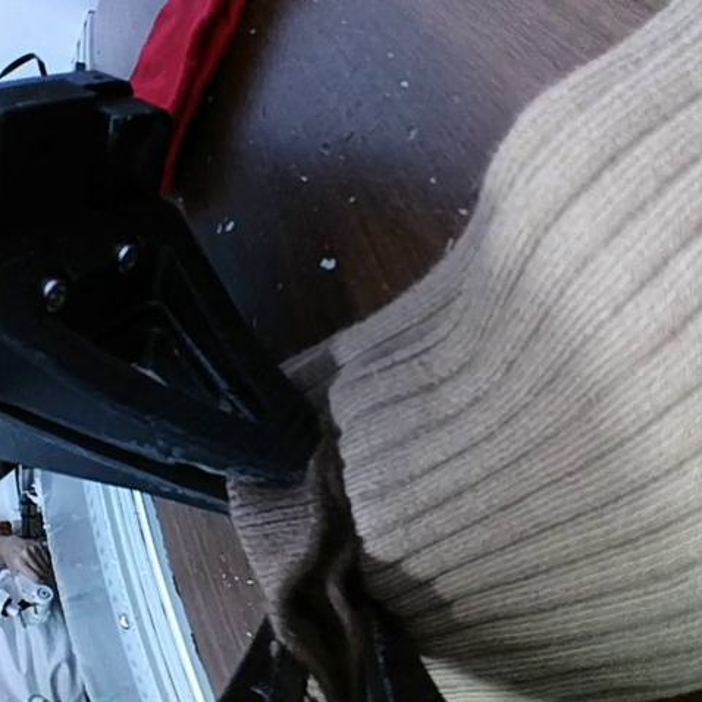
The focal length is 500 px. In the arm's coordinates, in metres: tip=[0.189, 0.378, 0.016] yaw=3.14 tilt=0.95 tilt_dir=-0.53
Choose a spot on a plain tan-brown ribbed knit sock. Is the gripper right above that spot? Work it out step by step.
Plain tan-brown ribbed knit sock: pixel (558, 414)
Spot straight below the gripper: (364, 603)
Offset right in the image: about 0.043 m
Offset up in the image: about 0.044 m
Image right, in the arm's axes = (cos(yaw), sin(yaw)) = (cos(3.14), sin(3.14)) = (-1.000, 0.002)
Image up, in the arm's axes = (-sin(yaw), cos(yaw)) = (-0.002, -1.000)
Move = offset right * image right + offset up * image up = 0.043 * (-1.000, 0.002) + 0.044 * (-0.002, -1.000) = (-0.043, -0.044) m
Goal = tip + move = (0.189, 0.378) + (-0.043, -0.044) = (0.146, 0.334) m
Length of the move = sqrt((-0.043)^2 + (-0.044)^2) = 0.062 m
Lined up (within 0.02 m)? 0.062 >= 0.02, so no
